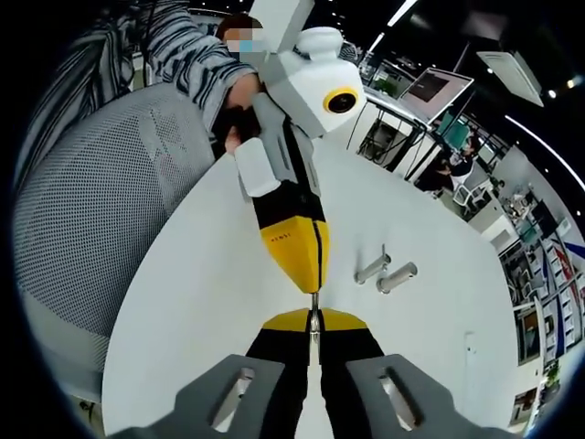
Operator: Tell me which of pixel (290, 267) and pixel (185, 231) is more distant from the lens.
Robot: pixel (185, 231)
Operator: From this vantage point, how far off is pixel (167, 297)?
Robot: 15.7 cm
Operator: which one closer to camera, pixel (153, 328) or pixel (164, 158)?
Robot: pixel (153, 328)
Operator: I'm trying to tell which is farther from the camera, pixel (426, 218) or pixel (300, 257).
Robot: pixel (426, 218)
